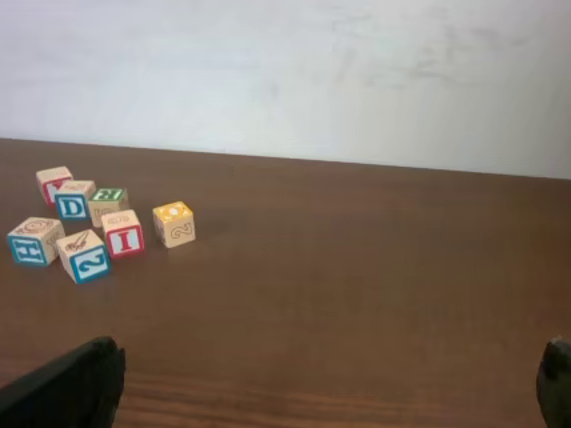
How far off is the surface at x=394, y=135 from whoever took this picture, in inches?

23.6 inches

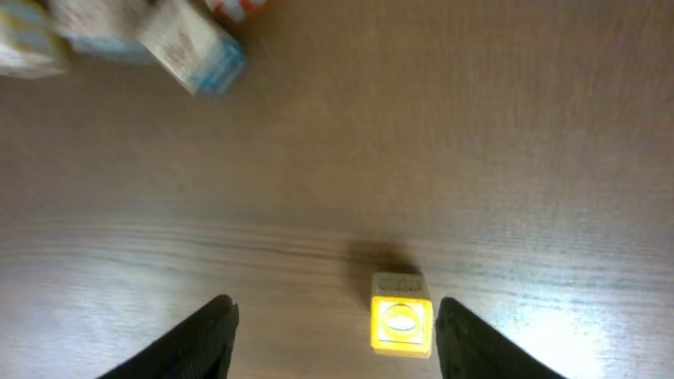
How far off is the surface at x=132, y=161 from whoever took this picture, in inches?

7.8 inches

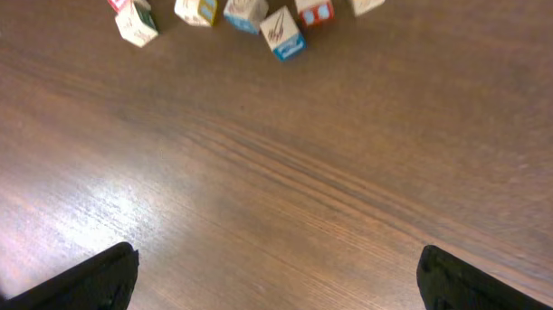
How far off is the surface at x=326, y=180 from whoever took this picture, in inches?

10.8 inches

